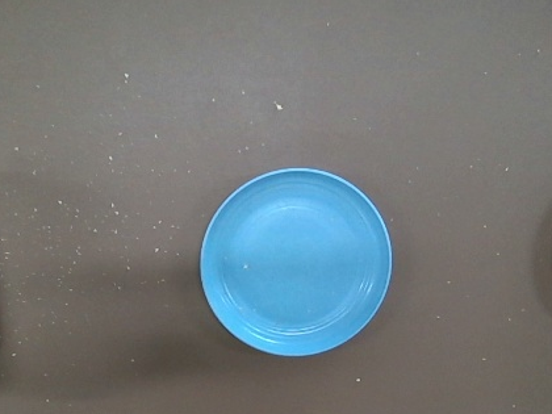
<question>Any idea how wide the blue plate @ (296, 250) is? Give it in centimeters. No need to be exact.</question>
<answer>Width-wise, the blue plate @ (296, 250) comes in at 20 centimeters.</answer>
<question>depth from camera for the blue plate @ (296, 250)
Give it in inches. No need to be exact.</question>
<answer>Along the camera's viewing axis, the blue plate @ (296, 250) is 21 inches out.</answer>
